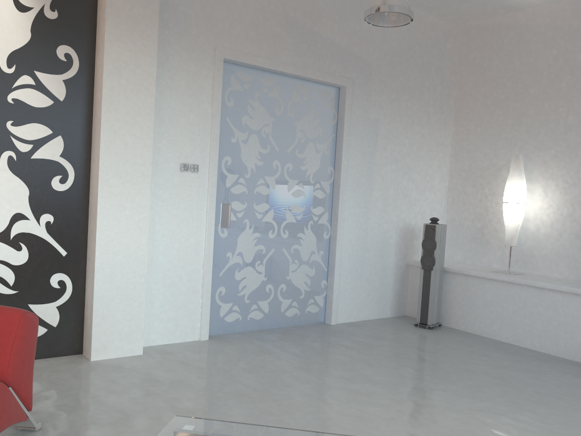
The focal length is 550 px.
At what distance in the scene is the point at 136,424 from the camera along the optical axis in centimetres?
306

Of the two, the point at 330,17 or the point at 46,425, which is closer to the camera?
the point at 46,425

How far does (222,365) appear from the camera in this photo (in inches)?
166

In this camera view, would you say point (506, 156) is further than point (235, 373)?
Yes

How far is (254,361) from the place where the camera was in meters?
4.33

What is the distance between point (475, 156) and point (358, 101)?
5.53 ft

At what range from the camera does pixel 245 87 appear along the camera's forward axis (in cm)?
509

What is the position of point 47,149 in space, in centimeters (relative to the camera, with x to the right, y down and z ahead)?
(-176, -49, 403)

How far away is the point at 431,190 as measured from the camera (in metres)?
6.61

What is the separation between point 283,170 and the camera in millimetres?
5402

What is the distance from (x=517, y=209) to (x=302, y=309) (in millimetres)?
2439

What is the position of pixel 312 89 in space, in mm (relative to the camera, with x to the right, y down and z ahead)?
(219, -1289, 5551)

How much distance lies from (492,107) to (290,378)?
408 cm

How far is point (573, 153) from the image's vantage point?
5565 millimetres

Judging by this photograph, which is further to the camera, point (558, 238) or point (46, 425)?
point (558, 238)

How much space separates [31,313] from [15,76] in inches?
76.0

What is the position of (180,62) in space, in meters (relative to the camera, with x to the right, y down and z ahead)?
(-0.91, -1.28, 4.60)

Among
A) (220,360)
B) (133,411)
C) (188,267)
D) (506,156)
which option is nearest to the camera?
(133,411)

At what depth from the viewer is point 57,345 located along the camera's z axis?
417cm

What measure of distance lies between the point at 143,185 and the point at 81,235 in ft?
1.94

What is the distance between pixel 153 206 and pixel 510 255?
366 cm

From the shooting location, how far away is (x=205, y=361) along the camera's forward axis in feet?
14.0

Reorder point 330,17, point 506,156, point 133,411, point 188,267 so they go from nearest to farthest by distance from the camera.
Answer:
1. point 133,411
2. point 188,267
3. point 330,17
4. point 506,156
